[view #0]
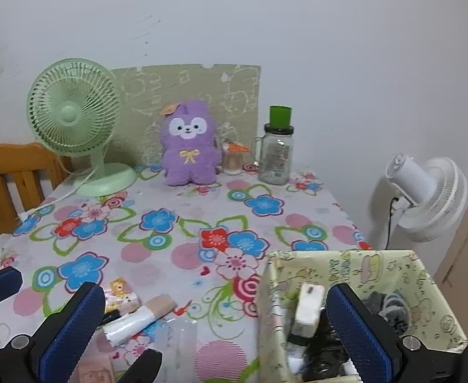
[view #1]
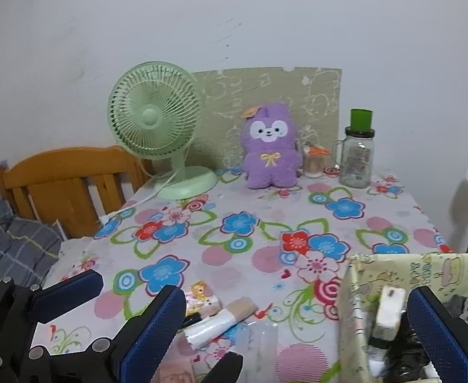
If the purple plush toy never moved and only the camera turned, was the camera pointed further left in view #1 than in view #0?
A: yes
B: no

A: yes

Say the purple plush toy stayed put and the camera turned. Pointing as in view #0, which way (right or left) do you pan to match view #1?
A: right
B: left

B: left

